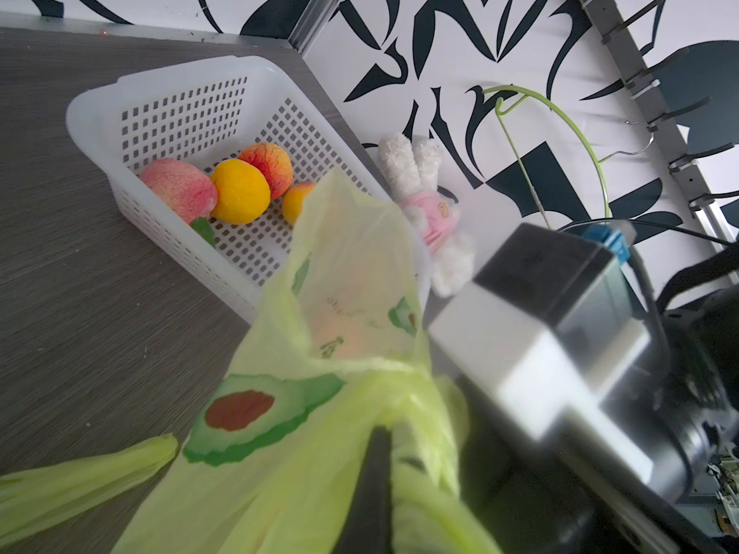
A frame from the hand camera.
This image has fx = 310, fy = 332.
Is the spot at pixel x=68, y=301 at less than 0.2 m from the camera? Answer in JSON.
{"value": false}
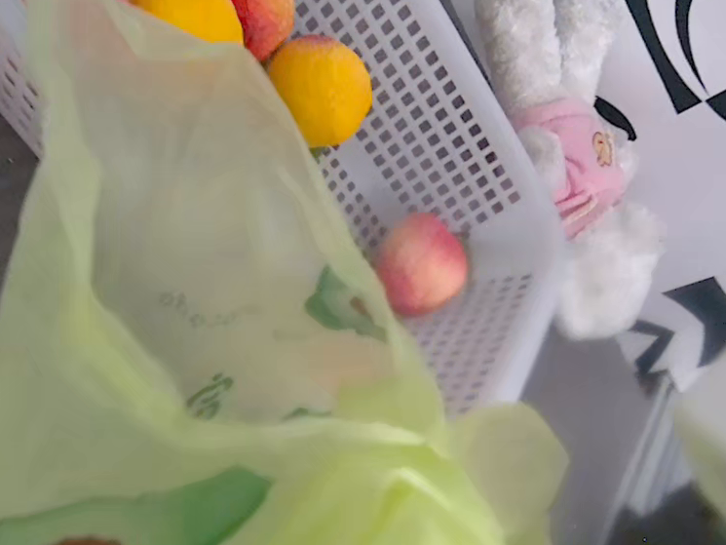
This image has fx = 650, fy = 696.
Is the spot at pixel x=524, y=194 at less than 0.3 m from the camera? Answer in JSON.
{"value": false}
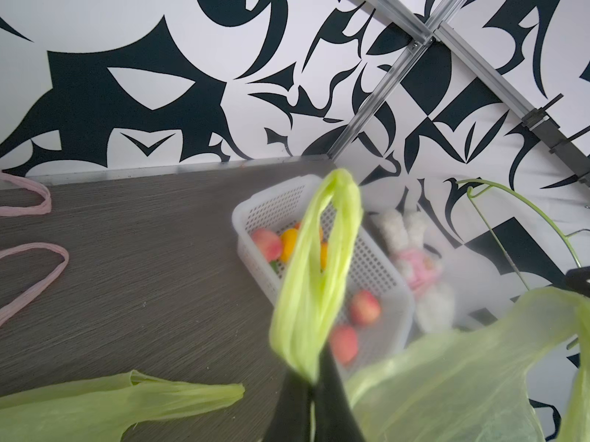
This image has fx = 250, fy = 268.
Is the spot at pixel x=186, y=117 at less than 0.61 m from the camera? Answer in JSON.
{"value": true}
